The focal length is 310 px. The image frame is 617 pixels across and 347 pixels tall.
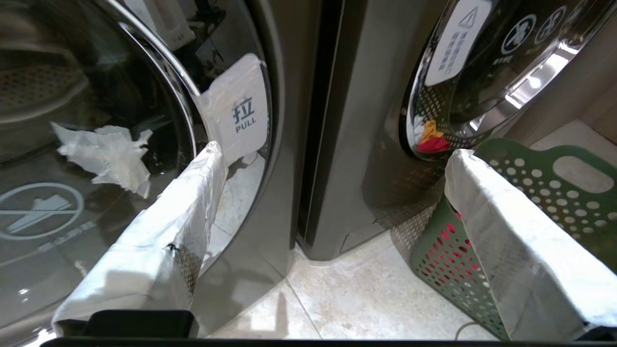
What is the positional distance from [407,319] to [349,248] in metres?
0.210

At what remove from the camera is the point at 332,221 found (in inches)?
23.73

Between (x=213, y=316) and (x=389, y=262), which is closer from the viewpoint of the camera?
(x=213, y=316)

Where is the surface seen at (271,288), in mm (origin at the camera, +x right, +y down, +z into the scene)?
(-84, 256, 722)

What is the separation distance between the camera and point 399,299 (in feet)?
2.482

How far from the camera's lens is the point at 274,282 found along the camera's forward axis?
2.324ft

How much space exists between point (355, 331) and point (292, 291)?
169 millimetres

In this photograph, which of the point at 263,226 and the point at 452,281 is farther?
the point at 452,281

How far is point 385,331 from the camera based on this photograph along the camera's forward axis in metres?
0.709

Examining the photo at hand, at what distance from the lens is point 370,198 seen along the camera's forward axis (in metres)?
0.604

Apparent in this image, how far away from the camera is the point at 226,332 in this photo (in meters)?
0.684

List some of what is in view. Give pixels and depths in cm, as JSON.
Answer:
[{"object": "basket", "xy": [444, 260], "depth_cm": 64.7}]

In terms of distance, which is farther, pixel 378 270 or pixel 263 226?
pixel 378 270

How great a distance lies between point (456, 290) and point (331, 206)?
15.01 inches

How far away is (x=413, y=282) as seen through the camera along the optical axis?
780 millimetres

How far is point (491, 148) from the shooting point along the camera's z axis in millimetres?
690

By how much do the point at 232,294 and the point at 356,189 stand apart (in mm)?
308

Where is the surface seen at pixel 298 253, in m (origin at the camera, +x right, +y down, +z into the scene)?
(-0.025, 0.193, 0.799)
